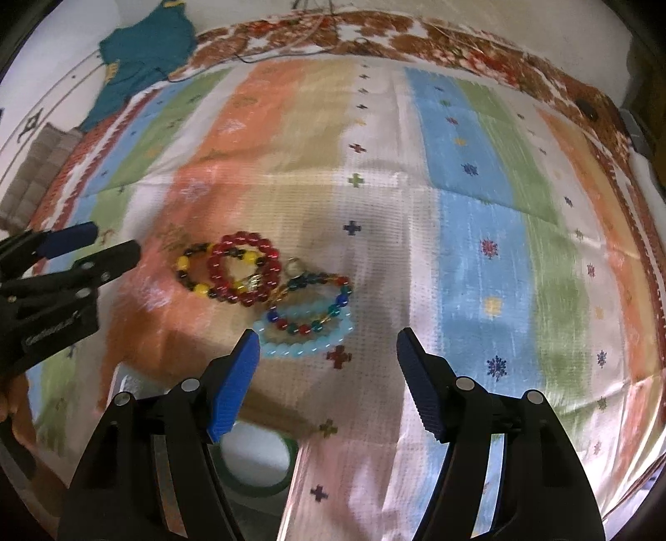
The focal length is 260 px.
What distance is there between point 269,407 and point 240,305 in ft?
0.294

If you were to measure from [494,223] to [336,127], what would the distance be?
22.8cm

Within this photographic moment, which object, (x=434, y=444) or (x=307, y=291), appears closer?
(x=434, y=444)

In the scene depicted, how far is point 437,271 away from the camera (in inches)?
8.41

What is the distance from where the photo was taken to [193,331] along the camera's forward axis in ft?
0.660

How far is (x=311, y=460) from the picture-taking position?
6.03 inches

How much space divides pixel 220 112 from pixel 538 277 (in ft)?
1.655

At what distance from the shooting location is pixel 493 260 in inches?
8.53

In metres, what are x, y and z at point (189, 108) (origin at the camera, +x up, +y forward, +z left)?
(0.309, 0.356, 0.271)

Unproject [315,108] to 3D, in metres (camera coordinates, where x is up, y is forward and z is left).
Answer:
(0.241, 0.322, 0.025)

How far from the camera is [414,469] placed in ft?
0.465

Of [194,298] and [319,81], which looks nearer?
[194,298]

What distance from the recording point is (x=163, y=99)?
401 mm

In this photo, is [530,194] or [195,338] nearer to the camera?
[195,338]

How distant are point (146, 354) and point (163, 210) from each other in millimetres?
169

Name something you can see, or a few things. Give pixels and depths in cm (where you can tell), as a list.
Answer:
- yellow-and-black bracelet [195,269]
- small silver ring [294,265]
- green-rimmed round container [257,462]: 15.0 cm
- multicoloured bracelet [315,306]

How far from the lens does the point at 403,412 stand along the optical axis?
0.164m

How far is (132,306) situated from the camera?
0.201m
